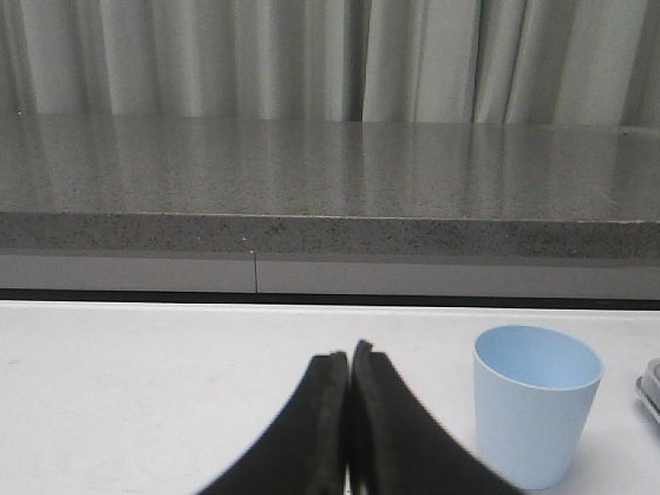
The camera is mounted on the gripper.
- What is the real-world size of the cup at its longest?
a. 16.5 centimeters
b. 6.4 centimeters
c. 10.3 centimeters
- c
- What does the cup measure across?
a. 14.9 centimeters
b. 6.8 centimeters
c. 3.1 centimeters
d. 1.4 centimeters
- b
